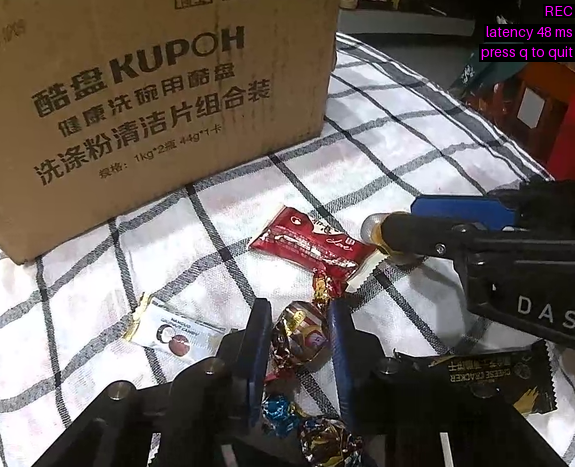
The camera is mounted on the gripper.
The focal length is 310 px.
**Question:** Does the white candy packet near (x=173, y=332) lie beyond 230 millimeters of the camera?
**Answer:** No.

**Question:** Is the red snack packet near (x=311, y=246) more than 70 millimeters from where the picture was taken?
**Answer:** Yes.

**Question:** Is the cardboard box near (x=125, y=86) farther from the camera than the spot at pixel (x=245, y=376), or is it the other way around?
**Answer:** The cardboard box near (x=125, y=86).

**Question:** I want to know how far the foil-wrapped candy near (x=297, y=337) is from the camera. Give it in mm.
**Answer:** Approximately 116 millimeters.

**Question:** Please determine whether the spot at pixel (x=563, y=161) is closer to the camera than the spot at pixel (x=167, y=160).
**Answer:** No.

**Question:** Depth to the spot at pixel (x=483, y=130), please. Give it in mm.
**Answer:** Approximately 243 millimeters.

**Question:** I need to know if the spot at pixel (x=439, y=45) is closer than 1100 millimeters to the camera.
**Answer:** No.

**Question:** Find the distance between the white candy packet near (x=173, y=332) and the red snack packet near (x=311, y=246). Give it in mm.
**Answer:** Approximately 73 millimeters.

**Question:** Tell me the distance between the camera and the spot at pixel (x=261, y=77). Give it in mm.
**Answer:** Approximately 152 millimeters.

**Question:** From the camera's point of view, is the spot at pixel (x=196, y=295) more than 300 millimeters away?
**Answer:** No.

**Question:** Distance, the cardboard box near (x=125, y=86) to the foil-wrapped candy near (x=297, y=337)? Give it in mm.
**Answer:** Approximately 129 millimeters.

